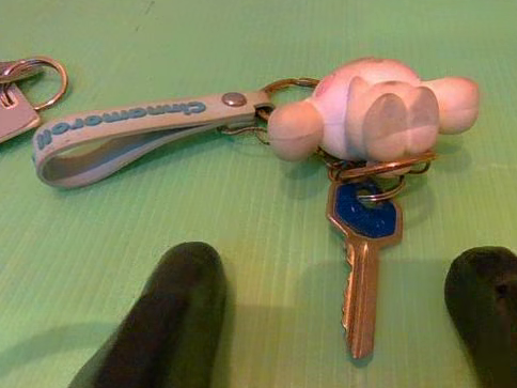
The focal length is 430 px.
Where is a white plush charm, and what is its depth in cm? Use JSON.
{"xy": [371, 112], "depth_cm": 9.7}
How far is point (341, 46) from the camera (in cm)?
15.6
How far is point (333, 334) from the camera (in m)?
0.094
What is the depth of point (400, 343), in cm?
9.2
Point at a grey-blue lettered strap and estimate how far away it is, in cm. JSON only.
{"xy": [109, 139], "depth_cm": 12.2}
